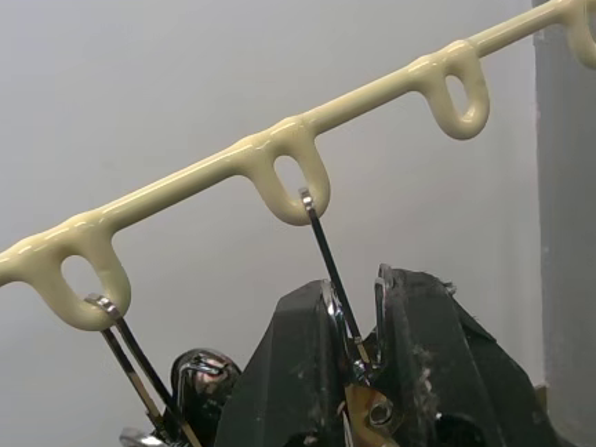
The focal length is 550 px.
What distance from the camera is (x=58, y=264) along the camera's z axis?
116mm

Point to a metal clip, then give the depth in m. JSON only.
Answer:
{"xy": [349, 349], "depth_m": 0.096}

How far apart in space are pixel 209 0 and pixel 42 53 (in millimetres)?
192

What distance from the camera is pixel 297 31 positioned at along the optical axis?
2.258 ft

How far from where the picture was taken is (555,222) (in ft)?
2.72

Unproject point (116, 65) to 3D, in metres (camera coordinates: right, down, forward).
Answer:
(-0.203, -0.177, 0.635)

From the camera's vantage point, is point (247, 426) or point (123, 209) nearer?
point (247, 426)

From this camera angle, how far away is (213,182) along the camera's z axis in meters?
0.12

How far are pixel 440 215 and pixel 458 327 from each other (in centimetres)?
77.0

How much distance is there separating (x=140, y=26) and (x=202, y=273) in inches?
11.81

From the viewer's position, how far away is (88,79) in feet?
2.06

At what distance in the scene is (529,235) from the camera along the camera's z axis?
0.88m

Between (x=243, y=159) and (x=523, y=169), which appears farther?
(x=523, y=169)

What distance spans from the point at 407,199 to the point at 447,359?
2.446 feet

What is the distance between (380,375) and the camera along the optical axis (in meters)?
0.09

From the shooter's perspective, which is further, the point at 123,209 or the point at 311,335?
the point at 123,209

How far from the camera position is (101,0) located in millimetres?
613

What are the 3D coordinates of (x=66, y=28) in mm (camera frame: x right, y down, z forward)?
(-247, -208, 609)
